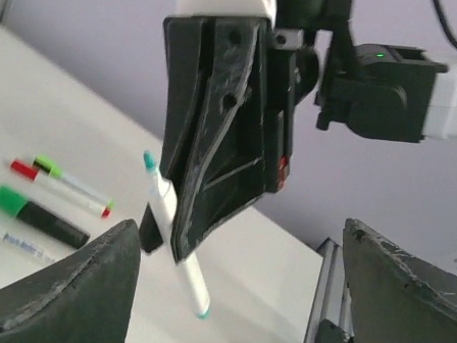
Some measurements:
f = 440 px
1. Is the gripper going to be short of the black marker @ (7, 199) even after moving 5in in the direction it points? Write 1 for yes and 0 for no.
1
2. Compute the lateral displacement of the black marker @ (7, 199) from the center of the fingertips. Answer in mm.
242mm left
